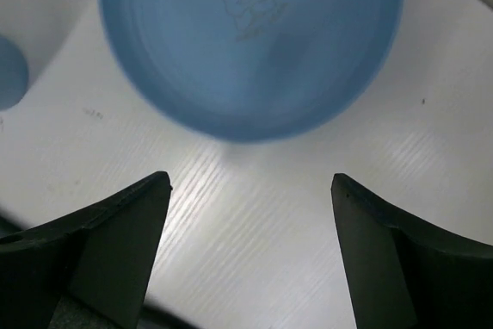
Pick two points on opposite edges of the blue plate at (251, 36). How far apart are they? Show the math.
Actual span: about 18.8 cm
Edges: (107, 37), (392, 37)
Span in pixels = 392 - 107 = 285 px
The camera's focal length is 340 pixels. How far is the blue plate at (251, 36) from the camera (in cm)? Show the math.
Depth = focal length * actual span / span in pixels = 340 * 18.8 / 285 = 22.4 cm
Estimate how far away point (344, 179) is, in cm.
13.4
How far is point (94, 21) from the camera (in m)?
0.25
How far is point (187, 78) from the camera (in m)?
0.25
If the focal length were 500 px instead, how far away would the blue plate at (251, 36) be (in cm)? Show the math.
Depth = focal length * actual span / span in pixels = 500 * 18.8 / 285 = 33.0 cm
